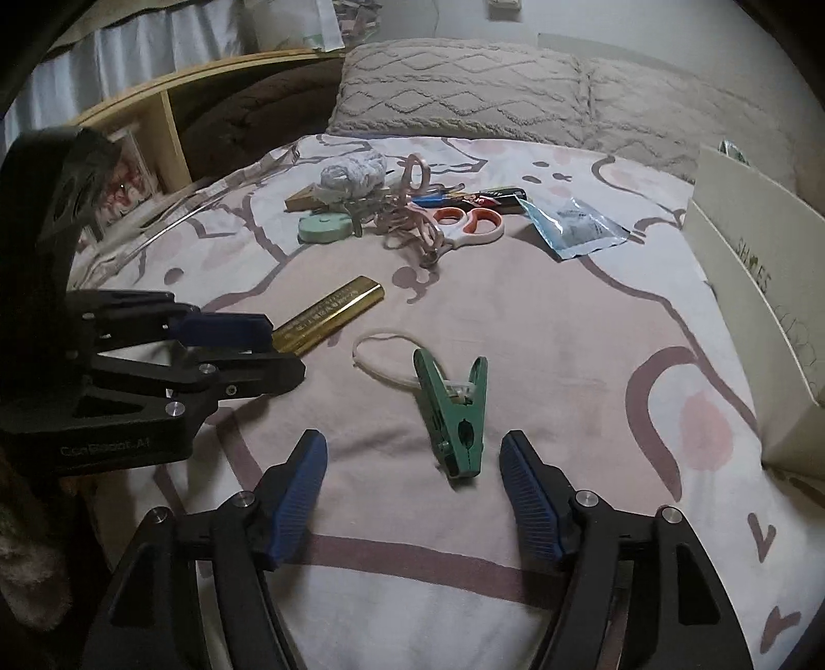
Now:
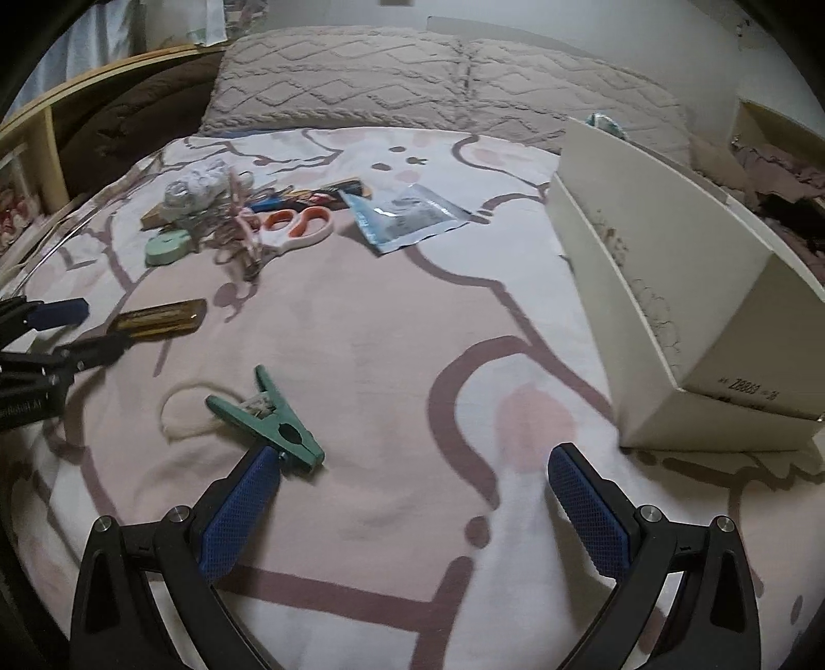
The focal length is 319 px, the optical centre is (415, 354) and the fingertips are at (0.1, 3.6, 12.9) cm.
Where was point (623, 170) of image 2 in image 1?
[762, 202]
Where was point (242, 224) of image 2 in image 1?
[419, 213]
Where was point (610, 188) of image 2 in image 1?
[751, 219]
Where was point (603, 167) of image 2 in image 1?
[742, 197]
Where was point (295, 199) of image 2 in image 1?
[459, 198]
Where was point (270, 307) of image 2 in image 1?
[456, 295]
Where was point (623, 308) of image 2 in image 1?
[768, 330]
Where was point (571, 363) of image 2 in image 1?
[726, 379]
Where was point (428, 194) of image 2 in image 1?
[588, 209]
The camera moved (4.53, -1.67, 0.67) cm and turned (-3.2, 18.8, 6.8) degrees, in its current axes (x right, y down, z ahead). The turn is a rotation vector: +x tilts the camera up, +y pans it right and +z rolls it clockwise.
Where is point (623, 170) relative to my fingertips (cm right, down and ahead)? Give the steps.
Same point in image 1: (762, 202)
Lens distortion: too large to triangulate
Estimated depth ≈ 14.5 cm
Right of the camera ≈ 13.2 cm
Down from the camera ≈ -11.7 cm
From the fingertips = (right, down, depth) - fingertips = (13.2, -11.7, 14.5) - (0.1, 3.6, 12.9) = (13.1, -15.3, 1.6) cm
If I closed now, would that point be between the fingertips? no
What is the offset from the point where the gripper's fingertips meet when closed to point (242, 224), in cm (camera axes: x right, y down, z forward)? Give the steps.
Same point in image 1: (419, 213)
Lens distortion: too large to triangulate
Estimated depth ≈ 19.4 cm
Right of the camera ≈ -12.7 cm
Down from the camera ≈ -9.5 cm
From the fingertips = (right, down, depth) - fingertips = (-12.7, -9.5, 19.4) - (0.1, 3.6, 12.9) = (-12.8, -13.1, 6.5) cm
If I closed now, would that point be between the fingertips? no
